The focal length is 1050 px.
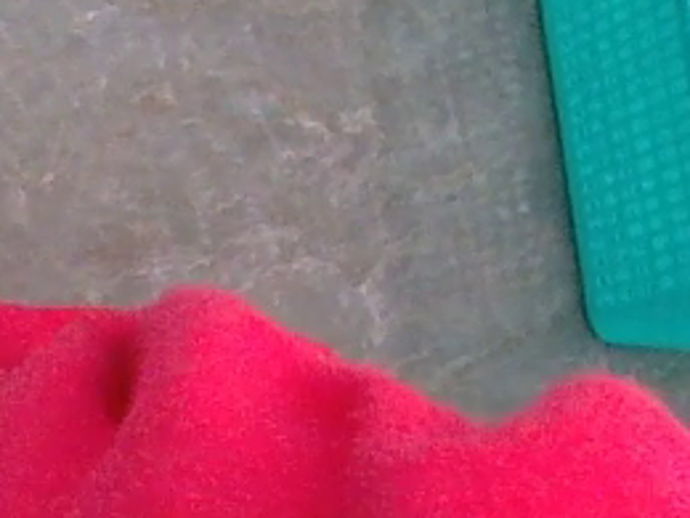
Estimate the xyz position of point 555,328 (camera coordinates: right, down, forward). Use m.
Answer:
(0.112, 0.037, 0.570)

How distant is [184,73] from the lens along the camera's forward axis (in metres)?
0.422

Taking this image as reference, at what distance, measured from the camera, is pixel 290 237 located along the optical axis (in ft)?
1.455

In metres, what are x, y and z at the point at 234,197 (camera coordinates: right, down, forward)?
(-0.045, -0.025, 0.426)

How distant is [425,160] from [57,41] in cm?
20.7

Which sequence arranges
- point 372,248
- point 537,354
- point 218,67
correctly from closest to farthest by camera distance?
point 218,67, point 372,248, point 537,354

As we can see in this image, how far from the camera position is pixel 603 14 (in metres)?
0.585

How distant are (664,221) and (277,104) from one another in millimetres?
214

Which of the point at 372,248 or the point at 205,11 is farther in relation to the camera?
the point at 372,248

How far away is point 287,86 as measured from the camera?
46.4 centimetres

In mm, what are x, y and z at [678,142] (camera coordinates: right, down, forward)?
(165, -58, 535)

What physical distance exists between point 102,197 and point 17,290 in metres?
0.052

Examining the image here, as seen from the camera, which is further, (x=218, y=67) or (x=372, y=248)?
(x=372, y=248)

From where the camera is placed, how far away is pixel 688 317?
20.86 inches

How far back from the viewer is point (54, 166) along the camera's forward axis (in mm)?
367

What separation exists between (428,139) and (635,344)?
6.39 inches

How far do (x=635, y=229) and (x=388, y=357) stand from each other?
0.557ft

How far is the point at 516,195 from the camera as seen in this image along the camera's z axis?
22.54 inches

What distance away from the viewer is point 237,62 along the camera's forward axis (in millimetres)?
445

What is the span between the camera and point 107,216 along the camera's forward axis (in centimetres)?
37.8

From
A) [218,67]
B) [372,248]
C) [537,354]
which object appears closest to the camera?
[218,67]

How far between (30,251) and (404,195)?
20.7cm
